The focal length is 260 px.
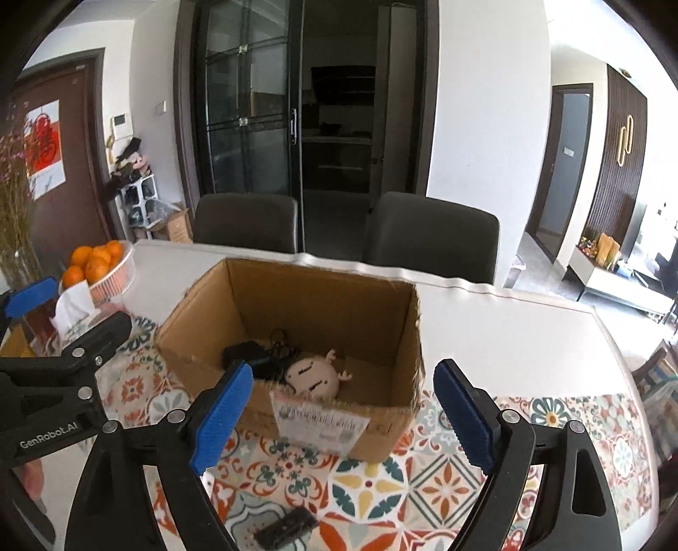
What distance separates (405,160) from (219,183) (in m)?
1.25

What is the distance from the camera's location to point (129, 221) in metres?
1.50

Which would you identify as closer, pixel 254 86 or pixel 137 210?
pixel 254 86

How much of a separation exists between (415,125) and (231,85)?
3.770 feet

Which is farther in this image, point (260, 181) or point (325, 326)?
point (260, 181)

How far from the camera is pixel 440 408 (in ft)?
1.03

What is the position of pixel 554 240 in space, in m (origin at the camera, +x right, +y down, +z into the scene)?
(2.775, -0.678, 2.535)

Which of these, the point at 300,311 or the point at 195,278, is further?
the point at 195,278

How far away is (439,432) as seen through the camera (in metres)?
0.28

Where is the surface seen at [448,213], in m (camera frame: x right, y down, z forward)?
(0.297, -0.219, 0.669)

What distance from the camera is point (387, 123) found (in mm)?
1251

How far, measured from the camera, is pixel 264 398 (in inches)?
7.31

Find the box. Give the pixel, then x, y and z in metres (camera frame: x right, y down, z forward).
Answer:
(296, 321), at (-0.062, 0.040, 0.344)

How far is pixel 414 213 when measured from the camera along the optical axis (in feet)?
2.27

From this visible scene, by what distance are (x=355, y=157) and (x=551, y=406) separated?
3.22m

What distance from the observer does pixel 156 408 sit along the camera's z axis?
281mm

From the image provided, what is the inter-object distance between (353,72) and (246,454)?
3.58m

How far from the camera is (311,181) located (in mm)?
3212

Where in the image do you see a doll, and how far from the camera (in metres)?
[313,374], 0.307 metres
